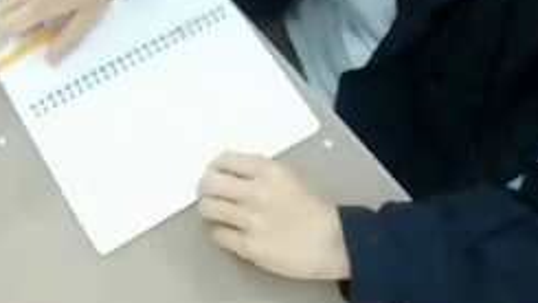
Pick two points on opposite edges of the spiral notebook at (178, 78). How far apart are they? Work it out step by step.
Real size ≈ 21.1 cm
Edge pixels: (44, 160), (254, 32)
Apparent size = √((254 - 44)² + (160 - 32)²) = 246 px
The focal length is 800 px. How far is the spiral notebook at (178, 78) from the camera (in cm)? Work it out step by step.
Distance from the camera = focal length × real size / apparent size = 800 × 21.1 / 246 = 68.6 cm
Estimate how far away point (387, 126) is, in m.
0.830
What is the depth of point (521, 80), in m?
0.667
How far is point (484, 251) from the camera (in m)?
0.570
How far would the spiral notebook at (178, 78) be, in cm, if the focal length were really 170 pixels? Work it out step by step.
Distance from the camera = focal length × real size / apparent size = 170 × 21.1 / 246 = 14.6 cm
